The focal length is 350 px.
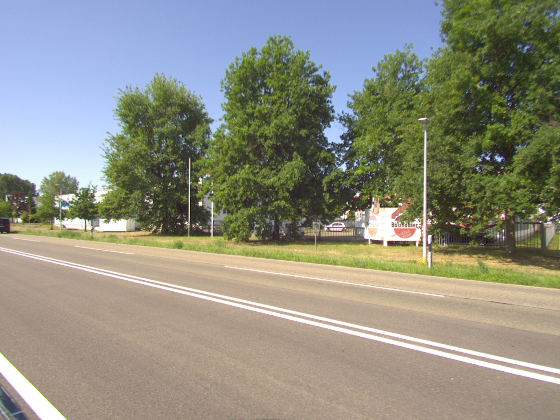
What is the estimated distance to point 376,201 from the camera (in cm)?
2298

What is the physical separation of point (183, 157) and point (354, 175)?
17.2 metres

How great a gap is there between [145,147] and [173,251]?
17.8 m

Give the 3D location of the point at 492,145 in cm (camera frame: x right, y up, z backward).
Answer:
(863, 254, -1455)

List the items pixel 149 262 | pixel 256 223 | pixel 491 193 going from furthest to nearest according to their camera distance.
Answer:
pixel 256 223, pixel 491 193, pixel 149 262

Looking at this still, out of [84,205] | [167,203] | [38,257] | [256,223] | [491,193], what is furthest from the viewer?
[84,205]

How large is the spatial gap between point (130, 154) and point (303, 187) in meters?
15.9

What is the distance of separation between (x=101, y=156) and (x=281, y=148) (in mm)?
17916

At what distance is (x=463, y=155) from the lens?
1512cm

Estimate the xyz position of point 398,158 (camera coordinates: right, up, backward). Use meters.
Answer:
(7.53, 3.18, -22.60)

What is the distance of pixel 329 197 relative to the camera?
23.8m

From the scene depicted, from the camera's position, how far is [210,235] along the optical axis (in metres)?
35.0

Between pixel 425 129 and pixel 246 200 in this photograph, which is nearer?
pixel 425 129

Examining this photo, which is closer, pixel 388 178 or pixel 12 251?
pixel 12 251

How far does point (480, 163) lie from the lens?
14496 mm

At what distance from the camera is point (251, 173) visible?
76.1 feet

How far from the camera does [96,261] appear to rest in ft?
37.8

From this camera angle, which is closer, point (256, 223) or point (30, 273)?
point (30, 273)

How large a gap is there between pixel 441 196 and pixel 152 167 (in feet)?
79.1

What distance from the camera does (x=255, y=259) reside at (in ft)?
44.9

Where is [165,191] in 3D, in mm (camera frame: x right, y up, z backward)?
(-10583, 1671, -31877)

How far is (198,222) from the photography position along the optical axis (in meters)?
32.8

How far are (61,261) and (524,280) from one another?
44.0ft
